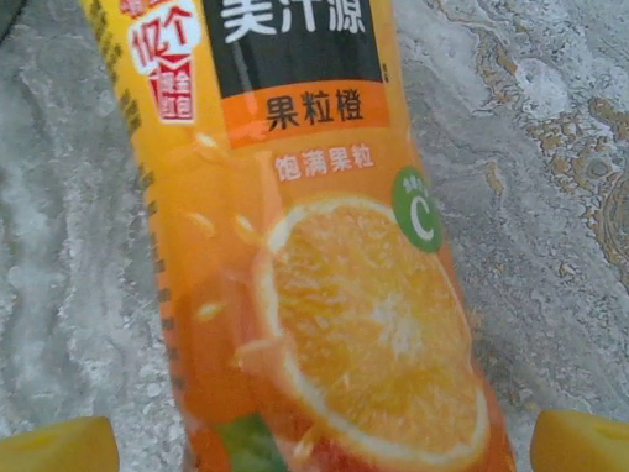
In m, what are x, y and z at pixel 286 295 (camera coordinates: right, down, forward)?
(-0.004, 0.009, 0.071)

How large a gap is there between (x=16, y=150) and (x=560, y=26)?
0.15 metres

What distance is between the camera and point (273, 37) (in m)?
0.07

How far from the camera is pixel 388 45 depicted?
3.46 inches

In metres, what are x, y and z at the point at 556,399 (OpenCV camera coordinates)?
(0.064, 0.043, 0.124)

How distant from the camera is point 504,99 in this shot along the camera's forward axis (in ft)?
0.43

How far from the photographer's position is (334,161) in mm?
75

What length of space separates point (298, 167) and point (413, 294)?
27mm

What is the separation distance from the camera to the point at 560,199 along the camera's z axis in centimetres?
12.7

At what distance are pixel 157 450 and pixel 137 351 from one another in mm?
28

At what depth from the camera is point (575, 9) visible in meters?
0.13

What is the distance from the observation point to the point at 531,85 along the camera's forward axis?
0.426 ft

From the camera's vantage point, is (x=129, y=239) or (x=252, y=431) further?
(x=129, y=239)

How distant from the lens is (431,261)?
0.08m

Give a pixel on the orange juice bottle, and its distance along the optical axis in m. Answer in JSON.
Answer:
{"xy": [318, 267], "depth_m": 0.072}

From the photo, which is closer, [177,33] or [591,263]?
[177,33]
